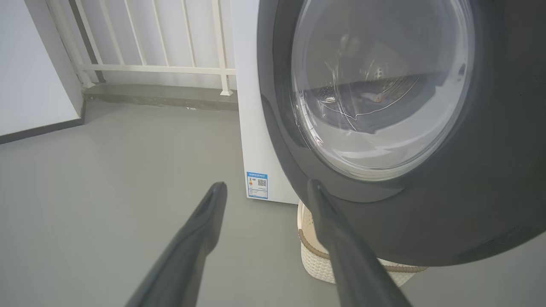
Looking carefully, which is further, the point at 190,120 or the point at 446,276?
the point at 190,120

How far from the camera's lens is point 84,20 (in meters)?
1.18

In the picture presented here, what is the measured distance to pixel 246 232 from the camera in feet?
1.97

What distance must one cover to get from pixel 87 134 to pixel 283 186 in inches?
45.93

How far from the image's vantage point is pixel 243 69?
0.47 meters

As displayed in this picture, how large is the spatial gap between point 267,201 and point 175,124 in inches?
30.40

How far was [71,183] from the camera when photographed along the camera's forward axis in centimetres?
77.2

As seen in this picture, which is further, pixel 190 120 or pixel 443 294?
pixel 190 120

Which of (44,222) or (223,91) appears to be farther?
(223,91)

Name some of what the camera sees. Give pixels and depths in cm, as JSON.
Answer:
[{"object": "blue label", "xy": [257, 185], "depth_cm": 65.7}, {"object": "white railing", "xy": [161, 68], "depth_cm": 127.4}]

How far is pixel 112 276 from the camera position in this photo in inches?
19.13

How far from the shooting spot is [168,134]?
1.09 m

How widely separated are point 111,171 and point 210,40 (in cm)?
81.8

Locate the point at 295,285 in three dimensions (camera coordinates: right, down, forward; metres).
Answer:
(0.053, 0.315, 0.480)

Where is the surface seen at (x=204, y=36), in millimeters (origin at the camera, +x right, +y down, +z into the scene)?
(-374, -630, 1125)

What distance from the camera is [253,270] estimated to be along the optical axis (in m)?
0.51

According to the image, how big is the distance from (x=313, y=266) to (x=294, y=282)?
0.226 ft

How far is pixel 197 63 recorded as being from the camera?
1.22m
